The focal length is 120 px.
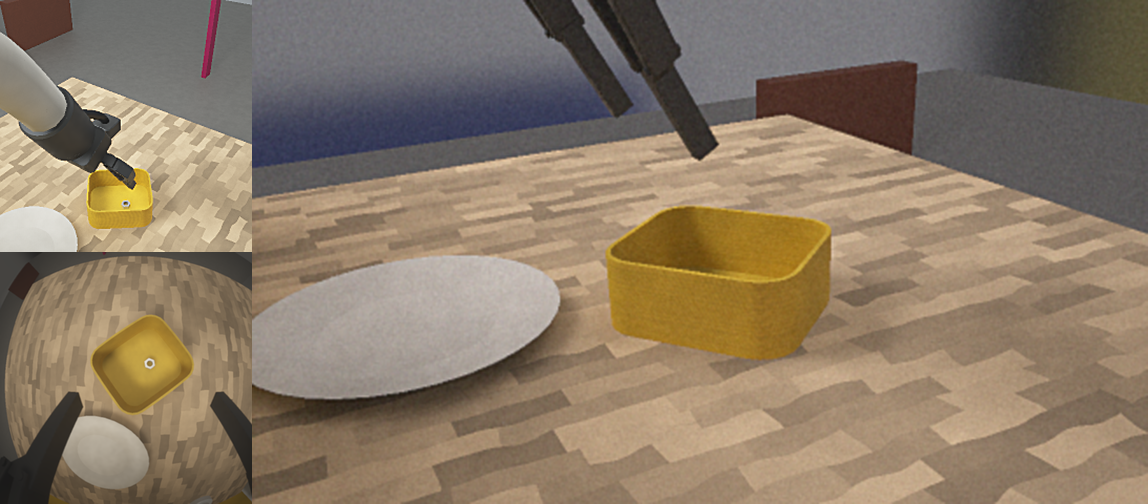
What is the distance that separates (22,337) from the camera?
255mm

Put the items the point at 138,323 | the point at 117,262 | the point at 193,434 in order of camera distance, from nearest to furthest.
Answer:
the point at 138,323 < the point at 193,434 < the point at 117,262

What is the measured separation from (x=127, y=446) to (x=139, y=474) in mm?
79

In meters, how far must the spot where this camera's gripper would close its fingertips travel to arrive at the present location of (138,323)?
0.136

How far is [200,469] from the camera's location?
7.13 inches

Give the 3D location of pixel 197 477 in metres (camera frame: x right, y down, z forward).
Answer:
(0.172, 0.257, 0.180)

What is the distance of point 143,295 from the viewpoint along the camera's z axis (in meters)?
0.212

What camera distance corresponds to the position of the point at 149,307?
209 mm

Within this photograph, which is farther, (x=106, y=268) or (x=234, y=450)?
(x=106, y=268)

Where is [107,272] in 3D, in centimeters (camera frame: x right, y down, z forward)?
(-5.9, -28.8, 22.6)

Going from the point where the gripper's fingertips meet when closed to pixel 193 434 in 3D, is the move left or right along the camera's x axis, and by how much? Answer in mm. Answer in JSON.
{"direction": "right", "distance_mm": 117}

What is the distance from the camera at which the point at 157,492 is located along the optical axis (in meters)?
0.191

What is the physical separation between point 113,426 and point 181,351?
0.562ft

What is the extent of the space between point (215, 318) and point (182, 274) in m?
0.154

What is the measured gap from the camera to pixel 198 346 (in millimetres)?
194

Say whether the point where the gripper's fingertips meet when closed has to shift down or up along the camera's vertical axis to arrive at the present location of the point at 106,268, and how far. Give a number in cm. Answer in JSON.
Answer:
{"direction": "up", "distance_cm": 32.6}

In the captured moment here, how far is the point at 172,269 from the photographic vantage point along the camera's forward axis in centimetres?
20.5

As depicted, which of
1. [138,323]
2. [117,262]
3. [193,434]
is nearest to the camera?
[138,323]

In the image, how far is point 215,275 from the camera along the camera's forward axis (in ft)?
0.614

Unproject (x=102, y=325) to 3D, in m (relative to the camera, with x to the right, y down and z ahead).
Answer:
(-0.050, -0.107, 0.219)

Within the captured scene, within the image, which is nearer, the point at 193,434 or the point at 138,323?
the point at 138,323

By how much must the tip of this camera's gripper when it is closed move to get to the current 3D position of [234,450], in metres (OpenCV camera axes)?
(0.266, 0.180, 0.094)

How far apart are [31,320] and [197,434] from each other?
53.3cm

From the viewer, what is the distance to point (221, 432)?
18.0 centimetres

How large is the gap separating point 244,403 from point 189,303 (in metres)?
0.278

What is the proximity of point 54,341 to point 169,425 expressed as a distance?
0.307 m
